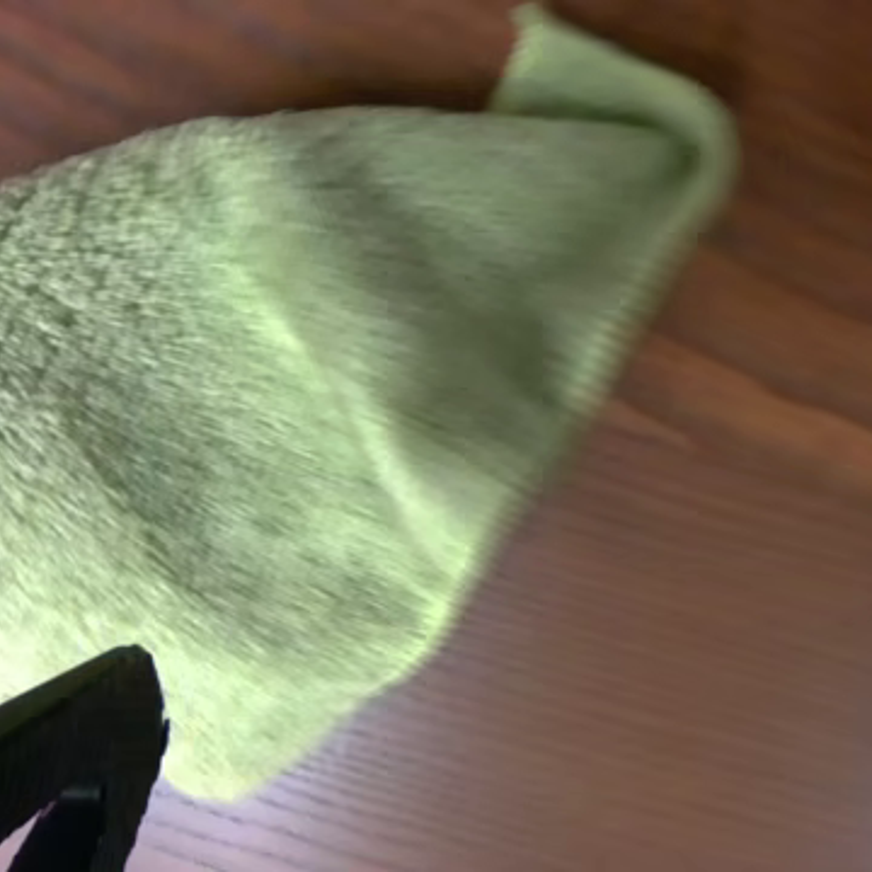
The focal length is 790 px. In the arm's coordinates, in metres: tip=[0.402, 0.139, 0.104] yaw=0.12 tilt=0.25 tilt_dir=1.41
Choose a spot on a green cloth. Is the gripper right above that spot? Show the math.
Green cloth: at (190, 379)
Going straight down, the gripper lands at: (507, 484)
Offset right in the picture ≈ -0.080 m
Offset up in the picture ≈ 0.029 m
Picture right, in the arm's axes = (cos(yaw), sin(yaw)) = (cos(0.12), sin(0.12)) = (0.993, 0.120)
Picture up, in the arm's axes = (-sin(yaw), cos(yaw)) = (-0.120, 0.993)
Move = offset right * picture right + offset up * picture up = -0.080 * (0.993, 0.120) + 0.029 * (-0.120, 0.993) = (-0.083, 0.019) m
New position = tip + move = (0.402, 0.139) + (-0.083, 0.019) = (0.319, 0.158) m
Length of the move = sqrt((-0.083)^2 + 0.019^2) = 0.085 m
Lined up (within 0.02 m)? 0.085 >= 0.02, so no
